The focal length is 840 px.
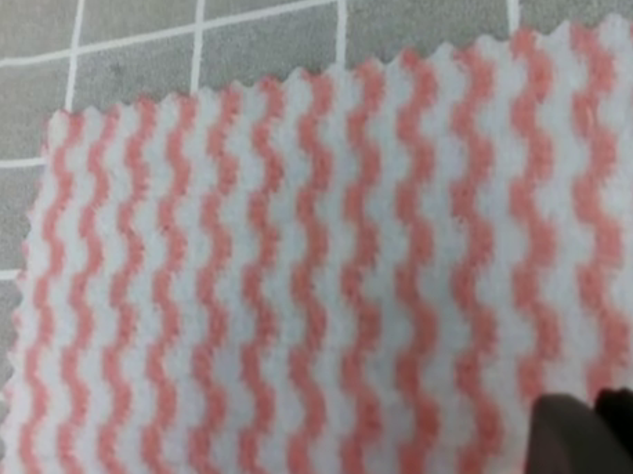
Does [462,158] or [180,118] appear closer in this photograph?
[462,158]

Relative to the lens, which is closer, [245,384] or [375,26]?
[245,384]

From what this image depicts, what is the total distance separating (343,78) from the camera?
0.243 m

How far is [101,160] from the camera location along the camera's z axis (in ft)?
0.863

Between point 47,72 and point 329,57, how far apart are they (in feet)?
0.338

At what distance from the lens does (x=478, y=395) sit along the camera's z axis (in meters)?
0.201

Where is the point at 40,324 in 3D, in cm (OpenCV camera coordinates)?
(-8.4, 2.6, 25.1)

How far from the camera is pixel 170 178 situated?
251 mm

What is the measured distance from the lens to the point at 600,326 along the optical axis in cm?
19.7

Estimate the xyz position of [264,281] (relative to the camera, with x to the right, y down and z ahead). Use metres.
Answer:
(-0.014, 0.012, 0.229)

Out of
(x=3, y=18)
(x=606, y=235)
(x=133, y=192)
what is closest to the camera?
(x=606, y=235)

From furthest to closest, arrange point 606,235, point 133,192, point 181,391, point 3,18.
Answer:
1. point 3,18
2. point 133,192
3. point 181,391
4. point 606,235

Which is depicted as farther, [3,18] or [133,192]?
[3,18]

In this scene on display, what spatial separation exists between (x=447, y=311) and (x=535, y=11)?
0.084 meters

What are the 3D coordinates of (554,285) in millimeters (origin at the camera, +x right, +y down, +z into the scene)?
(56, 12, 204)

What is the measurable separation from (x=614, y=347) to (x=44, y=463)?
0.155 meters

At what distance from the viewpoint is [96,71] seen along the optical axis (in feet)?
0.916

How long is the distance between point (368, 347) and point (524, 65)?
84mm

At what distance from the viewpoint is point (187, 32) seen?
27.1 centimetres

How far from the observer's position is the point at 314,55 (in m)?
0.251

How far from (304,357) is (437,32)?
0.097 meters

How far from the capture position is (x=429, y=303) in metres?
0.212
